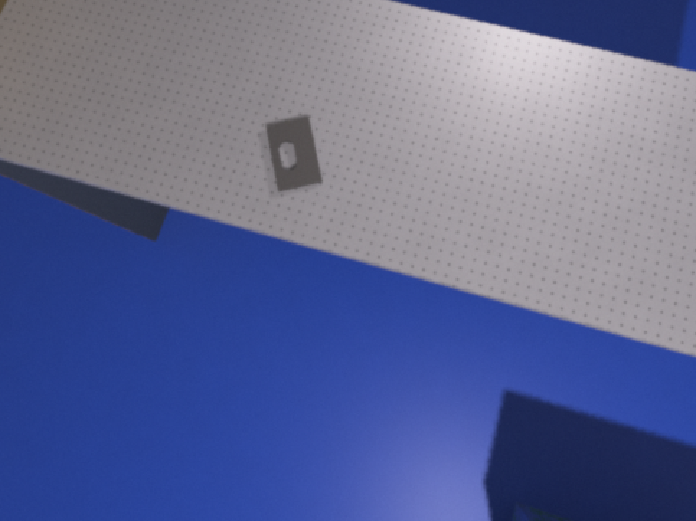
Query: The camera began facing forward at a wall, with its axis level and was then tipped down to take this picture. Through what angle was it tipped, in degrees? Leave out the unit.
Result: 79
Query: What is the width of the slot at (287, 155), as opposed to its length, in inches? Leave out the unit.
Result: 1.2
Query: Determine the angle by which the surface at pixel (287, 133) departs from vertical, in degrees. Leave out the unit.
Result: 88
